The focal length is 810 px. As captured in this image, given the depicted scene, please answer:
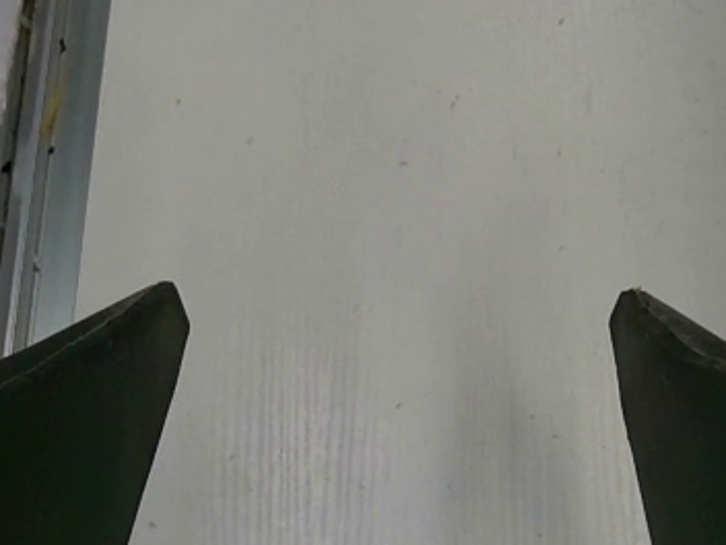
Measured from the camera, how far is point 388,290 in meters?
0.317

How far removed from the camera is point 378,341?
314 millimetres

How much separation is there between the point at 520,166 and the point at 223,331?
0.135m

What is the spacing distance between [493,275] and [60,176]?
19.7 cm

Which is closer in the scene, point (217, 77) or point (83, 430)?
point (83, 430)

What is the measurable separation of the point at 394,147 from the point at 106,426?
22.6cm

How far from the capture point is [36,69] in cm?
37.9

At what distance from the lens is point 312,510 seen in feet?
1.005

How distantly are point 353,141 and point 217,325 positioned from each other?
0.092 meters

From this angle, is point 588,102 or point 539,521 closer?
point 539,521

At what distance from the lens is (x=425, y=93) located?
331mm

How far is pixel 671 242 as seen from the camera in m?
0.301

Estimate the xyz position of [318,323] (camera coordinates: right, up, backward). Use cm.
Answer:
(-1.7, -1.9, -32.0)

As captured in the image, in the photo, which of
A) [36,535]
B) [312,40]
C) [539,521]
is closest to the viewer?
[36,535]

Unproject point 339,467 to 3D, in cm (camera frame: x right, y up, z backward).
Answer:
(-0.8, -7.2, -30.7)

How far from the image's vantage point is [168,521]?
12.41 inches

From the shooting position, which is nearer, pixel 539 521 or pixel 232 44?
pixel 539 521

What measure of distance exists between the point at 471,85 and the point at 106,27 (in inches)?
6.79

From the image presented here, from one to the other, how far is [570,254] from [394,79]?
10.3cm

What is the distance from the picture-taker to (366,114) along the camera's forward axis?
334 millimetres

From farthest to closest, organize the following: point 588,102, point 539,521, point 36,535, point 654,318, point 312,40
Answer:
point 312,40, point 588,102, point 539,521, point 654,318, point 36,535

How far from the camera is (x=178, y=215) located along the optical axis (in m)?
0.339

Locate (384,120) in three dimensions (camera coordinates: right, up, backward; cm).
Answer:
(0.9, 6.3, -33.1)
